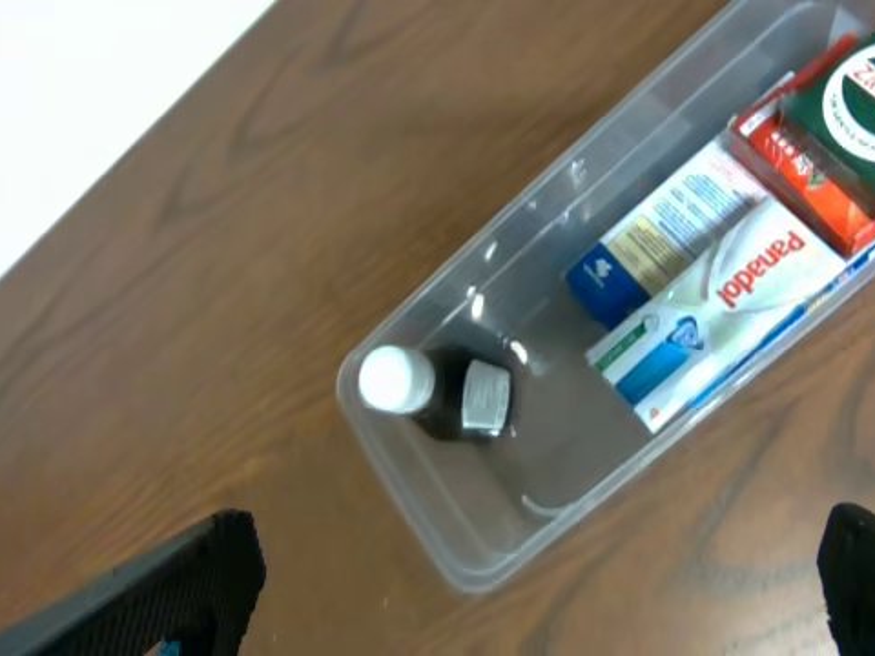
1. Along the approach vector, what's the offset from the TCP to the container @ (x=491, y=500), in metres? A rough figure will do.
Around 0.21 m forward.
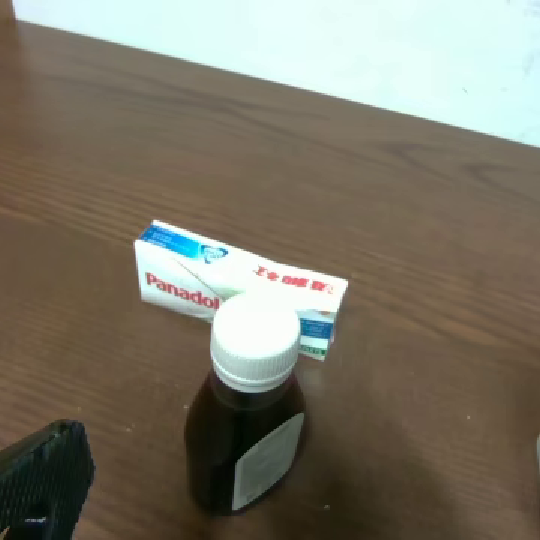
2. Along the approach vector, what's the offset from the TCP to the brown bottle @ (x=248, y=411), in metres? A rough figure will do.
Around 0.06 m forward.
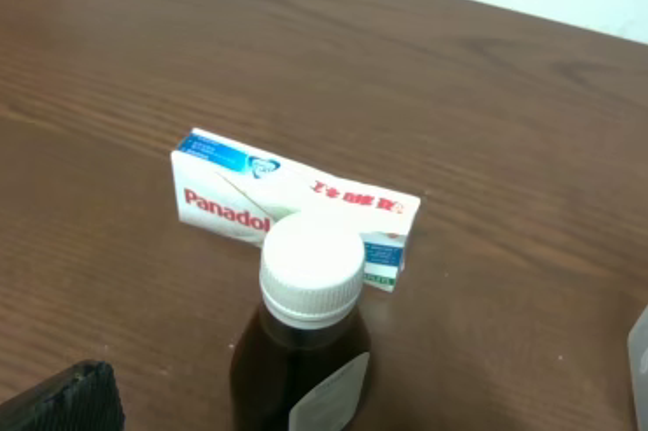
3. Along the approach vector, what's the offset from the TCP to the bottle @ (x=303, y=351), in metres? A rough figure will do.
Around 0.06 m forward.
